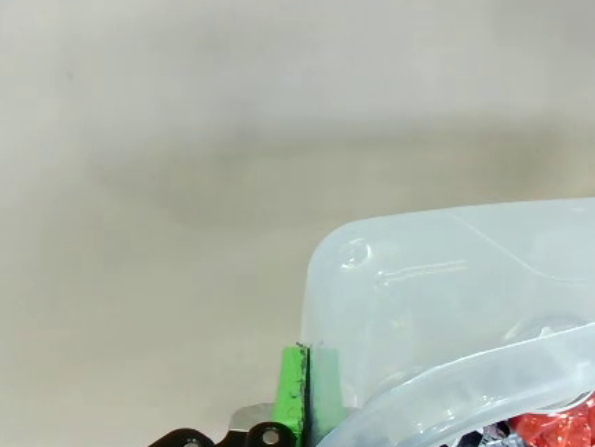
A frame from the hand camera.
What distance is pixel (274, 123) from the camera at? Reply in plain English. Answer: Pixel (274, 123) sits 12.8 in from the camera.
How far does pixel (106, 206) lie from the point of view of this shot? Reply in plain English. Answer: The range from the camera to pixel (106, 206) is 12.5 in.
Tell me which of pixel (591, 135) and pixel (2, 116) is more distant from the lens. Reply in plain English. Answer: Between pixel (591, 135) and pixel (2, 116), the object deeper in the scene is pixel (591, 135).
How far is pixel (434, 33) from where the picture was taken? Reply in plain English. Answer: Pixel (434, 33) has a depth from the camera of 12.7 in.
